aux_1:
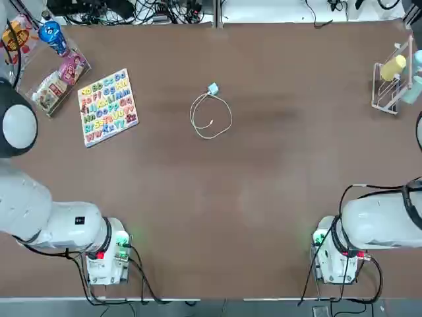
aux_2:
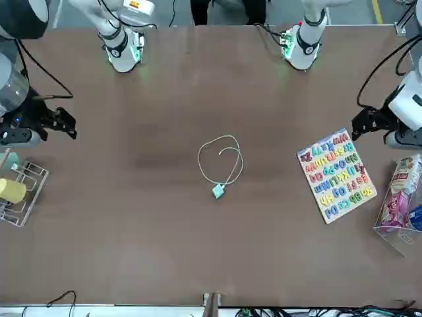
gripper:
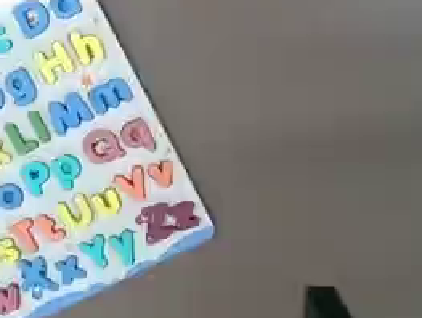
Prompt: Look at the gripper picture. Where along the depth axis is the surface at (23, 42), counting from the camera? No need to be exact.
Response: ~58 centimetres.

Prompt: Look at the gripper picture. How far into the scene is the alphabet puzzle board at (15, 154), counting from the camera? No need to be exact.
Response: ~60 centimetres.

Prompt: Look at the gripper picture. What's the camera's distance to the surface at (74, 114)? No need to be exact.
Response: ~59 centimetres.

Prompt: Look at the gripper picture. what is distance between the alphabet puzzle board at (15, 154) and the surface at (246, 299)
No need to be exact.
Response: ~27 centimetres.

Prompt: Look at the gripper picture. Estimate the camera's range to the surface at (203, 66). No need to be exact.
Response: ~59 centimetres.

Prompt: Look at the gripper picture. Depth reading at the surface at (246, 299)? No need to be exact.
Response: ~64 centimetres.

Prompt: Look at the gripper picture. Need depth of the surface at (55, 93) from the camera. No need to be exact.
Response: ~59 centimetres.

